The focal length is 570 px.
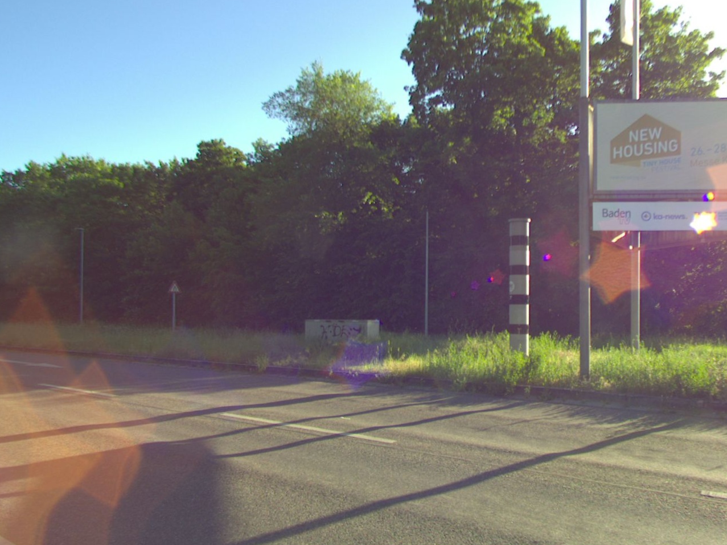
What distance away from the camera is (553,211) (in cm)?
2534

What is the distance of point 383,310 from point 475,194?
27.2 ft

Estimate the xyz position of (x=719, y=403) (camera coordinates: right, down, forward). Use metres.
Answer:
(4.60, 1.64, 6.86)

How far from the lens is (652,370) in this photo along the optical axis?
813 cm

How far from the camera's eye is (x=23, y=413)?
8.68 m

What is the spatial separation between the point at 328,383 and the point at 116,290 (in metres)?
52.1

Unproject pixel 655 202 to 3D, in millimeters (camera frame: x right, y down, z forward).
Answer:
(4838, -1140, 9015)

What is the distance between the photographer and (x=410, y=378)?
33.8 feet

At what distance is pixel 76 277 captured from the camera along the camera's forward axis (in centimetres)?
5885

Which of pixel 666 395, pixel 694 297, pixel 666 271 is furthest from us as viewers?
pixel 666 271

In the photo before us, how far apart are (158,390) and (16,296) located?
185 feet

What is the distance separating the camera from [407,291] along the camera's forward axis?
30.7 metres

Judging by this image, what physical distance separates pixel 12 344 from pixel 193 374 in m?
13.3

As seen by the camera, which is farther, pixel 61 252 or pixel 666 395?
pixel 61 252

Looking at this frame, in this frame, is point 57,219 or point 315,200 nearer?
point 315,200

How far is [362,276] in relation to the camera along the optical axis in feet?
107

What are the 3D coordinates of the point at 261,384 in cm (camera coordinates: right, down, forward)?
(-197, 214, 1127)

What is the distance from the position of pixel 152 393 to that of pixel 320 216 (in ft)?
77.0

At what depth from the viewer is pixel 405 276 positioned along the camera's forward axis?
3324 cm

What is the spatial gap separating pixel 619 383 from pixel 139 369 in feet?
37.9

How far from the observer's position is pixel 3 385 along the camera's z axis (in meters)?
12.4

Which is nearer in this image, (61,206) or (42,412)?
(42,412)

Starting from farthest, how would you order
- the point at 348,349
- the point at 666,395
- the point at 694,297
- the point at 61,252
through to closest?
1. the point at 61,252
2. the point at 694,297
3. the point at 348,349
4. the point at 666,395
